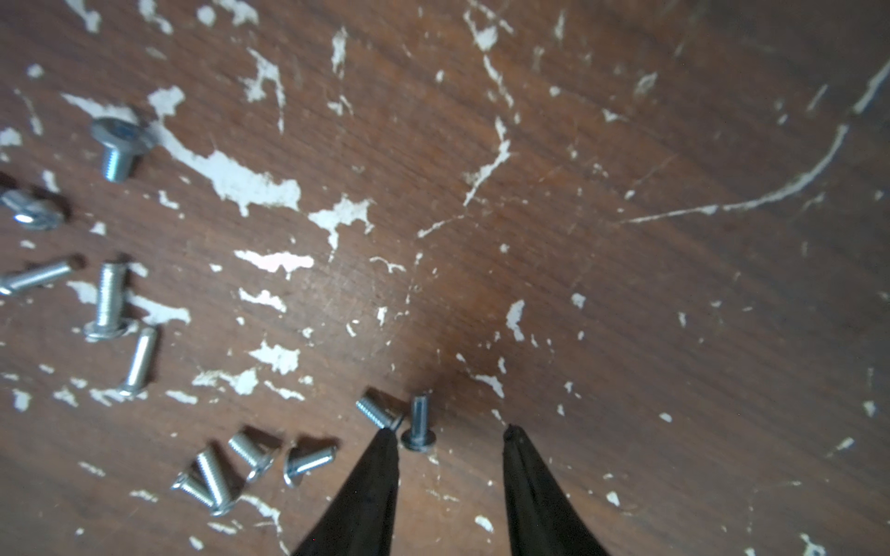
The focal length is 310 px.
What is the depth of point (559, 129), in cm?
8.1
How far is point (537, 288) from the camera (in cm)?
9.2
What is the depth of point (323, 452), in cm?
10.8
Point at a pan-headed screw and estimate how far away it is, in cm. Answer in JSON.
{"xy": [131, 387], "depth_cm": 10.4}
